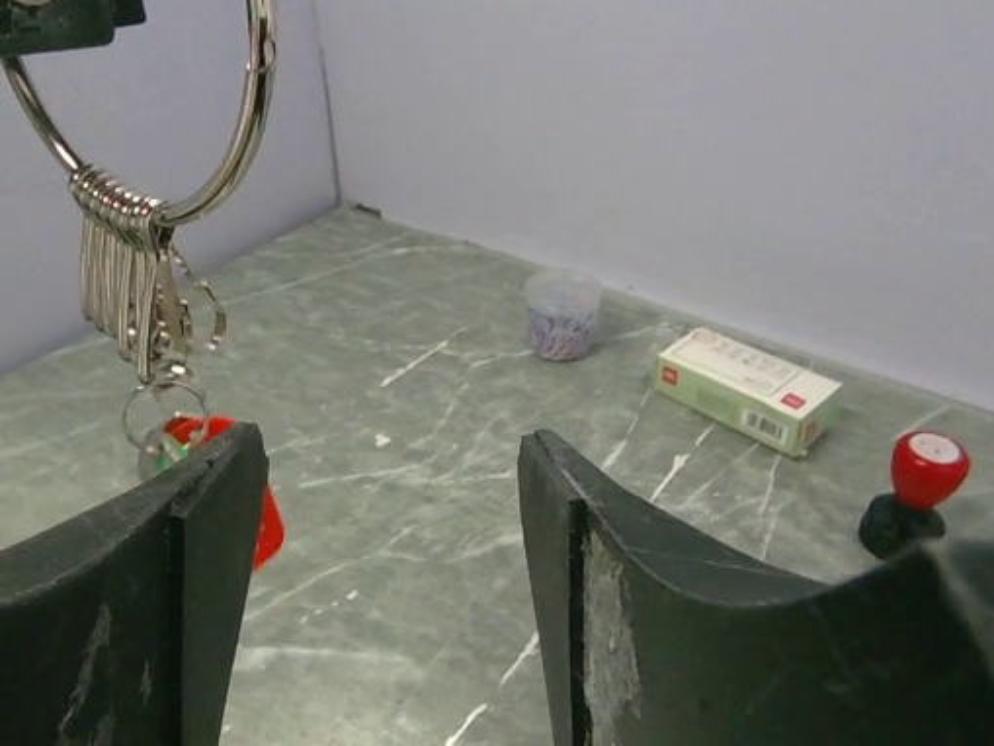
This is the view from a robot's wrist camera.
Any idea how wide the green-and-white box is, in cm? Format: JSON -> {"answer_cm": 5.9}
How long is the green-and-white box, as best you can tell, in cm? Format: JSON -> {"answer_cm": 11.9}
